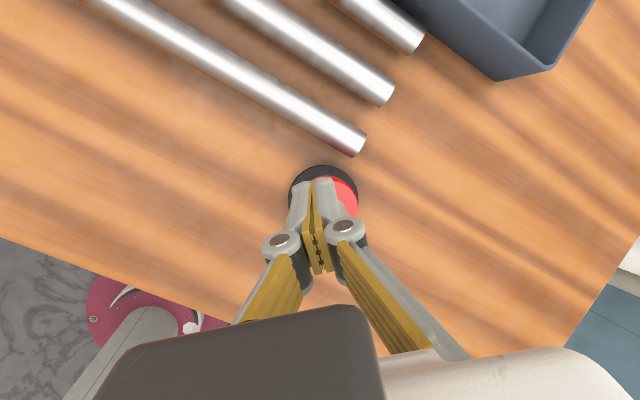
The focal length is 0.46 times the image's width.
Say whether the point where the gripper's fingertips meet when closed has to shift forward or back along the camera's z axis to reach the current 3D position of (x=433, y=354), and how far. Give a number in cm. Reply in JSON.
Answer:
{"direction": "back", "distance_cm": 11.7}

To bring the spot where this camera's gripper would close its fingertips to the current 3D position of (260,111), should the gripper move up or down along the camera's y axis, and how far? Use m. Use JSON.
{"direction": "up", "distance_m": 0.084}

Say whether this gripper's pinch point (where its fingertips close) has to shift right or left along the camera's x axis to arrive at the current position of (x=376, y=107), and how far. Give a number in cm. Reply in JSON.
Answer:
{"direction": "right", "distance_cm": 5.5}

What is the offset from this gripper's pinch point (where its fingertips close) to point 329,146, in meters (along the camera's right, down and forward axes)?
(0.011, -0.056, 0.114)

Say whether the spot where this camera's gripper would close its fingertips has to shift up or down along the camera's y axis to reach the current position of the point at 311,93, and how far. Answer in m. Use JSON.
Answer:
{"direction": "up", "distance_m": 0.101}

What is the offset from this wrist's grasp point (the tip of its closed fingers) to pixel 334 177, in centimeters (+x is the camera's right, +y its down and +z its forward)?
(1.4, -2.5, 9.4)

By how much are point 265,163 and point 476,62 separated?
21.6 cm

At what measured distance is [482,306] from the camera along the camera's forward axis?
0.355 m

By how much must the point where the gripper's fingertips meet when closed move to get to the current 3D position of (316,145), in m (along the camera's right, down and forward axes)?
(-0.001, -0.056, 0.112)

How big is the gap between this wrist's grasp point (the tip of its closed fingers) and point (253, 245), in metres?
0.143

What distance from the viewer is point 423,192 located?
31.3cm

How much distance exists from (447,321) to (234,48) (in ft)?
1.176

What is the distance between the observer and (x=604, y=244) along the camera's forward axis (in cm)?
36.6

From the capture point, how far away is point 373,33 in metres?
0.262

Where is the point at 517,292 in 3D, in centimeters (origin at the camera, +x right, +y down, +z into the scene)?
(23.3, 10.9, 35.9)

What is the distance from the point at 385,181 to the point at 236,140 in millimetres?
147

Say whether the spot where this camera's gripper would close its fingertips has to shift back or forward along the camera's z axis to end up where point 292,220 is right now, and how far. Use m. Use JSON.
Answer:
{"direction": "back", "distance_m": 0.031}

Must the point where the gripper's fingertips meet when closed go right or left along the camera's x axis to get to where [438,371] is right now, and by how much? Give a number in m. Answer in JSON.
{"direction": "right", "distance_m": 0.020}

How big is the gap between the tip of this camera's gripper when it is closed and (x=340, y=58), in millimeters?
139

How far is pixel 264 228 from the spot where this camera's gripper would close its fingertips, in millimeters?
133
